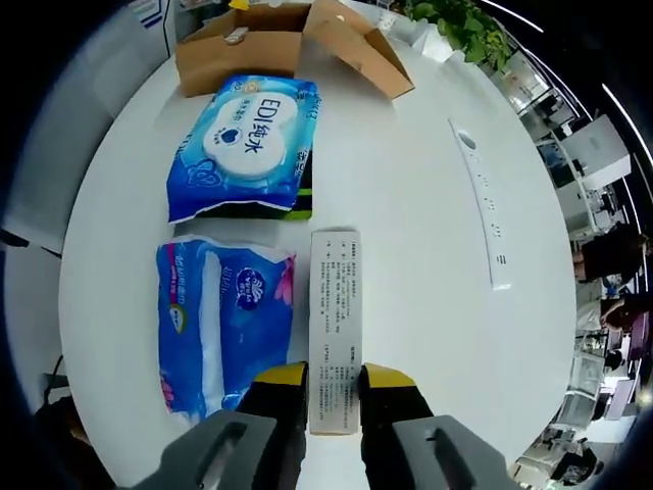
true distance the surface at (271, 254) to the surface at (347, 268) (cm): 4
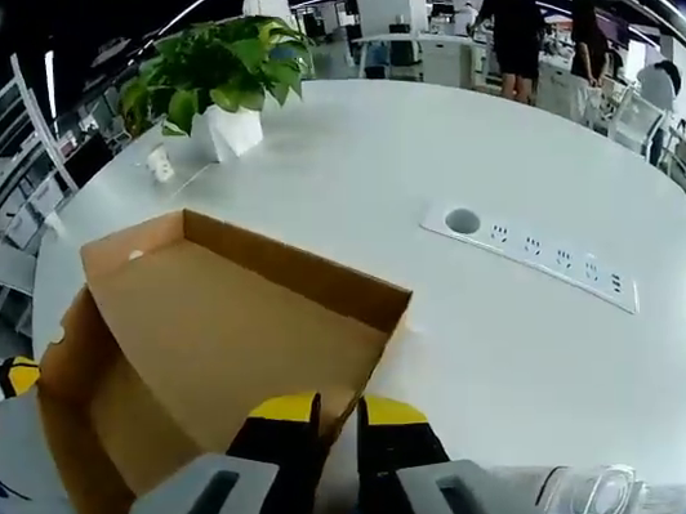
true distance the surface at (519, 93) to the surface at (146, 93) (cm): 263
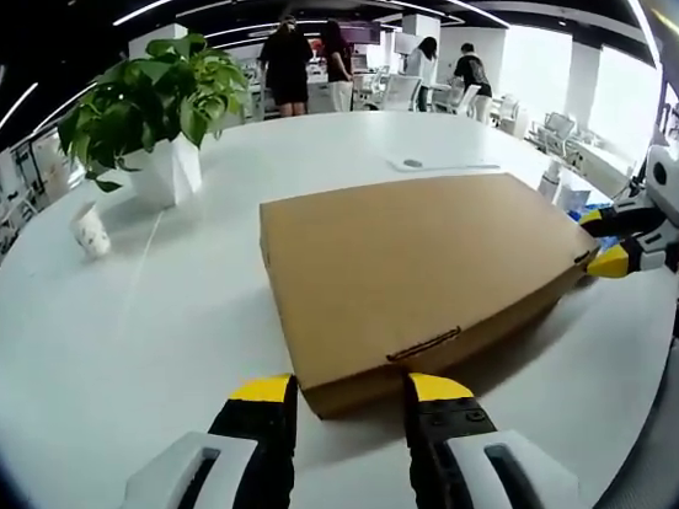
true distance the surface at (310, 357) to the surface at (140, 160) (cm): 41
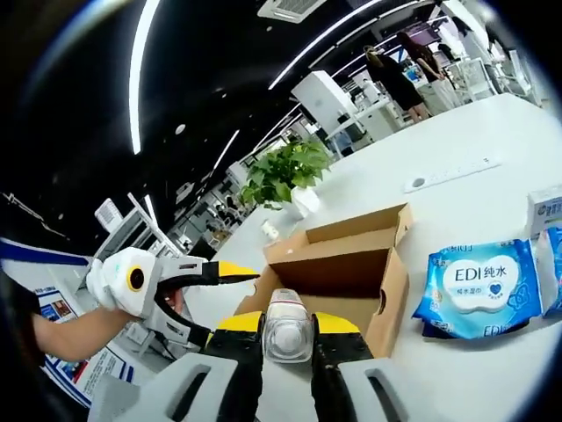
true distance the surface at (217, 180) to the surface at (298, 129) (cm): 327
